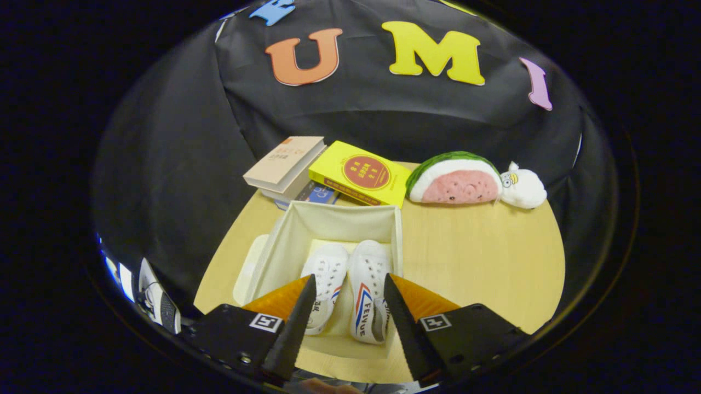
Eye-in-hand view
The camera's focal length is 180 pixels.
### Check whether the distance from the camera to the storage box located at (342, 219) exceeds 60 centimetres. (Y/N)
N.

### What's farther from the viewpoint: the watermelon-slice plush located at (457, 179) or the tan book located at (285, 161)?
The tan book.

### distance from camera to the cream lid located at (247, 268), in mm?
Roughly 348 millimetres.

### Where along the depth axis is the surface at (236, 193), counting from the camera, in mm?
Roughly 774 millimetres.

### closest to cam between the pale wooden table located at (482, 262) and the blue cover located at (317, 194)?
The pale wooden table.

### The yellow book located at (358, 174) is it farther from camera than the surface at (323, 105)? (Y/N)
N.

